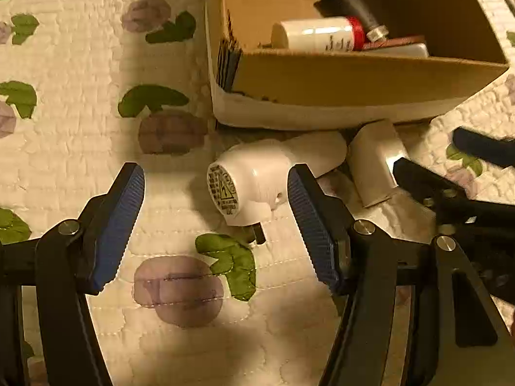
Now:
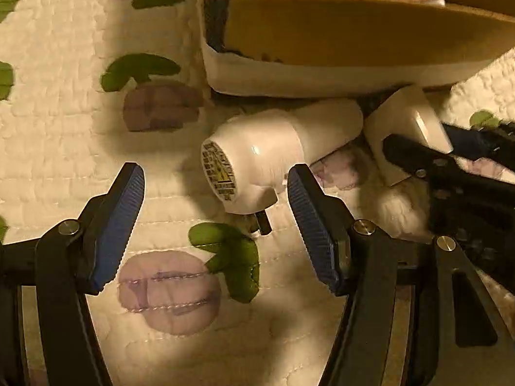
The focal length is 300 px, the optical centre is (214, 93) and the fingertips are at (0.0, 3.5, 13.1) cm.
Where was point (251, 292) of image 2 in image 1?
[249, 292]
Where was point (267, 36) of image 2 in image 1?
[269, 83]
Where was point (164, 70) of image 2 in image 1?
[175, 101]
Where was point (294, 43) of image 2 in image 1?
[291, 88]
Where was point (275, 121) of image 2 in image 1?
[270, 148]
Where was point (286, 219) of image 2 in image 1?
[278, 233]
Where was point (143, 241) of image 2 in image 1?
[155, 247]
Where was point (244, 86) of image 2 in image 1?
[245, 119]
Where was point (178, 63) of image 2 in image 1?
[187, 96]
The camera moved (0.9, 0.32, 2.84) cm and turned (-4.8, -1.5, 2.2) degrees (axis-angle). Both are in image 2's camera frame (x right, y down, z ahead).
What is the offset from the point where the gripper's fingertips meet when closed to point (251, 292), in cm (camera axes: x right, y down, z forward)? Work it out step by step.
Match in image 1: (249, 292)
Lens distortion: too large to triangulate
Estimated depth ~ 12.3 cm
Right of the camera ~ 1.8 cm
Down from the camera ~ 9.8 cm
From the fingertips = (right, down, depth) - fingertips = (1.8, 9.8, 12.3) - (0.0, 3.5, 13.1) = (1.8, 6.3, -0.8) cm
If I closed now, would that point be between the fingertips? no
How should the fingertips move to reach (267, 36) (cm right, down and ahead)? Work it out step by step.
Match in image 1: (269, 83)
Lens distortion: too large to triangulate
Estimated depth ~ 11.2 cm
Right of the camera = (x - centre x) * depth / focal length = (267 - 214) * 11.2 / 300 = 2.0 cm
Down from the camera = (y - centre y) * depth / focal length = (36 - 93) * 11.2 / 300 = -2.1 cm
From the fingertips = (right, down, depth) - fingertips = (2.0, -2.1, 11.2) - (0.0, 3.5, 13.1) = (2.0, -5.6, -1.9) cm
If I closed now, would that point be between the fingertips? no
